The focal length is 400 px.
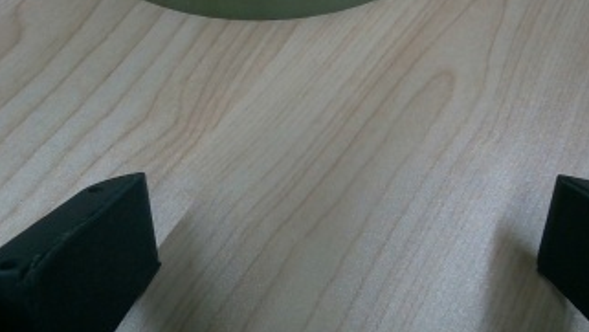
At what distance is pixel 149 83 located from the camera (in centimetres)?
12.1

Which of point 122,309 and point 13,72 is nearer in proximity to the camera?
point 122,309

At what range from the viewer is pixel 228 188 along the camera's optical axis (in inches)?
4.13

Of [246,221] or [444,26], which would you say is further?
[444,26]

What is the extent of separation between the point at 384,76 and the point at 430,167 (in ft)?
0.11

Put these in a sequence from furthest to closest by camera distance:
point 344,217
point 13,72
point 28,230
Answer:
point 13,72
point 344,217
point 28,230

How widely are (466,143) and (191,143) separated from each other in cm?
7.6

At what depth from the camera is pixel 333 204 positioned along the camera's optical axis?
0.333ft

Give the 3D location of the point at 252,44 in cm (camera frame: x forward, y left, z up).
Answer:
(12.7, 1.3, 3.8)

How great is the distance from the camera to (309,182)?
0.343 feet

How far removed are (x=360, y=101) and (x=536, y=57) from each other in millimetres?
58

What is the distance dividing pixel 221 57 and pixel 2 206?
0.07 metres

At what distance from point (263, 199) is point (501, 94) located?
0.08 meters

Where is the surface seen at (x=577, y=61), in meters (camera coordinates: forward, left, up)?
(0.119, -0.087, 0.032)

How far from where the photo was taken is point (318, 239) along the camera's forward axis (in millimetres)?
97

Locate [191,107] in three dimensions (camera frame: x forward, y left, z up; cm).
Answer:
(11.7, 2.9, 1.7)

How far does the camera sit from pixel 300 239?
0.320 ft

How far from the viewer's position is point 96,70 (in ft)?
0.41

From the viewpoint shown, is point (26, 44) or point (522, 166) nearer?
point (522, 166)

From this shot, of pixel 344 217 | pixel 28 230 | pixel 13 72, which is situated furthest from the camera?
pixel 13 72

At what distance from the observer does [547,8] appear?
5.11 inches

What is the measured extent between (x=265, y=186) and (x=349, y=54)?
51 millimetres

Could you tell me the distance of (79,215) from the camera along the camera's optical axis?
0.07 m
